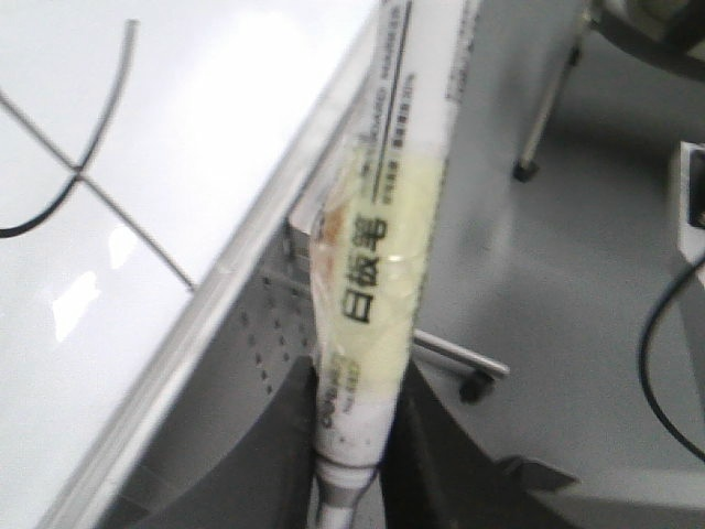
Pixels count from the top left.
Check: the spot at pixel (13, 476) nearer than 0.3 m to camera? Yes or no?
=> yes
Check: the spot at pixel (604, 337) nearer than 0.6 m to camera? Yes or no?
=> no
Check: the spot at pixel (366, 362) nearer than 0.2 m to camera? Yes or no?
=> yes
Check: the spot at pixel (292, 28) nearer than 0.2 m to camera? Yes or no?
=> no
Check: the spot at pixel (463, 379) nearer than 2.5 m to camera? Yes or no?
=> yes
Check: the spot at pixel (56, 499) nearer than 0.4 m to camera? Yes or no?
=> yes
